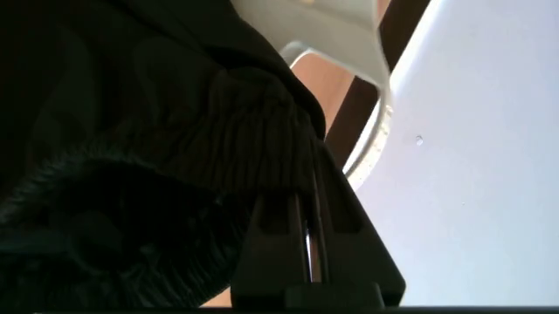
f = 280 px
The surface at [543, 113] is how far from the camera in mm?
361 mm
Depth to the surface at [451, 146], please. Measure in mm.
451 mm
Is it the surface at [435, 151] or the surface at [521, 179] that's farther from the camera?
the surface at [435, 151]
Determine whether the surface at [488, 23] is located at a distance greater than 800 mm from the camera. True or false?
false
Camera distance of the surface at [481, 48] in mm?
432 mm
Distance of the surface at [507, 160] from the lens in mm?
386 mm
